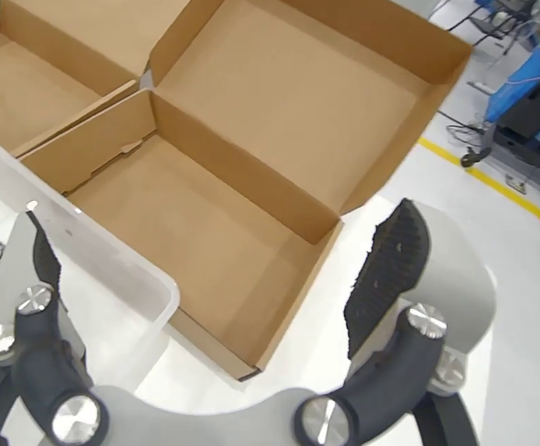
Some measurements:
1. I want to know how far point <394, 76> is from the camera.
17 inches
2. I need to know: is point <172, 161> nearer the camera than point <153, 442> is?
No
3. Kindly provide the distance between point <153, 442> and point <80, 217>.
11 inches
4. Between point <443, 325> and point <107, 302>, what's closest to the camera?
Point <443, 325>
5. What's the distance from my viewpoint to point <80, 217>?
11 inches
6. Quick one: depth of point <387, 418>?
3 inches
